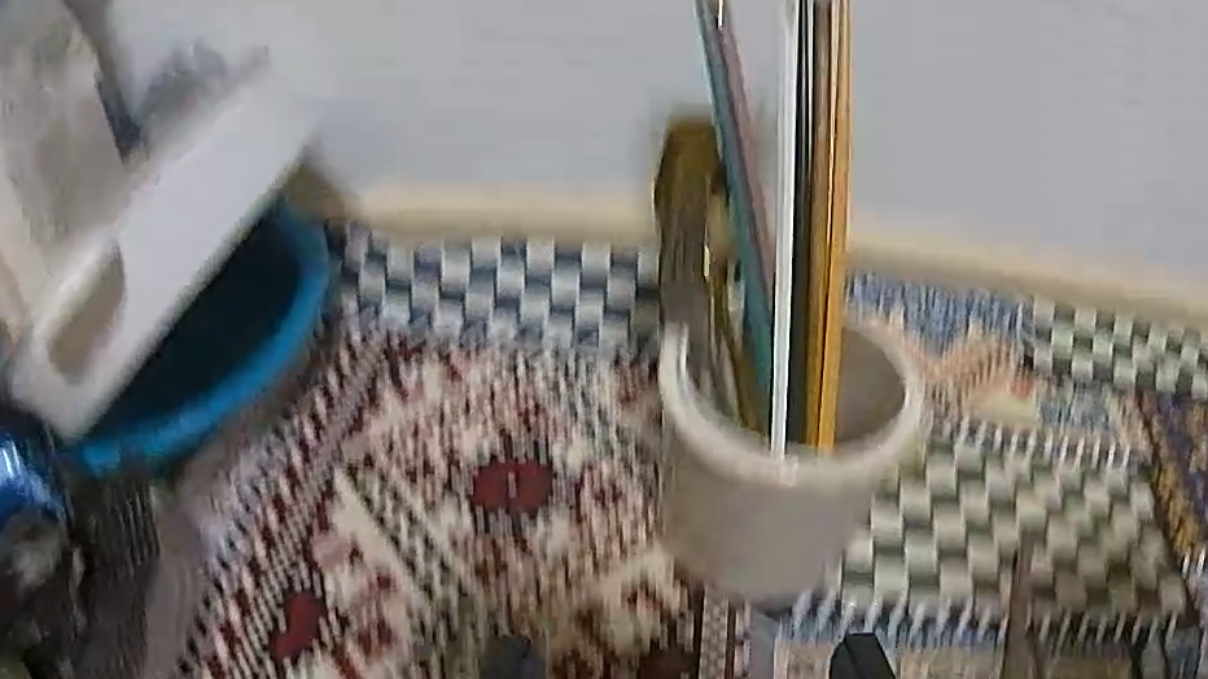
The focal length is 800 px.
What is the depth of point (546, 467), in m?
0.35
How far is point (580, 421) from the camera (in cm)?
36.6
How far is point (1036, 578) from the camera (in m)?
0.33
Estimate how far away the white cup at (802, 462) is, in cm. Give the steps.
Physical size ≈ 8.0 cm
Endpoints: (665, 465), (902, 460)
Size in the image = √((902 − 665)² + (465 − 460)²) = 237 px
Depth = focal length × physical size / size in the image = 800 × 8.0 / 237 = 27.0 cm
